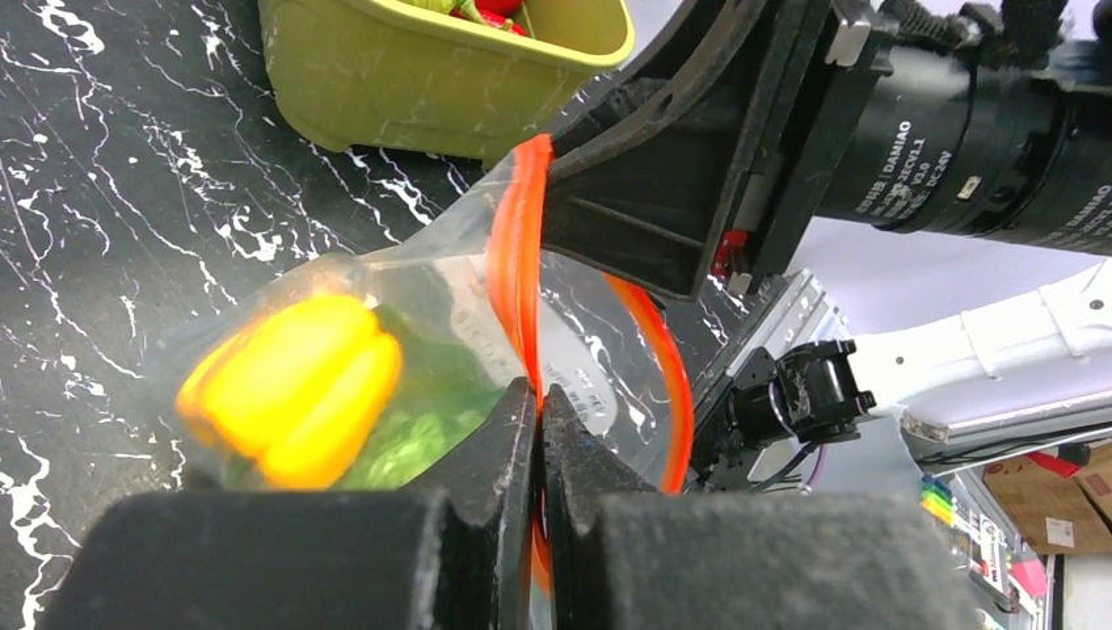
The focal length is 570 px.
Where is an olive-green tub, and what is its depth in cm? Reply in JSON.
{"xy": [395, 75], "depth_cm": 38.6}
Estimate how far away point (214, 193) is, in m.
0.404
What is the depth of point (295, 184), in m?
0.440
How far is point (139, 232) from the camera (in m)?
0.368
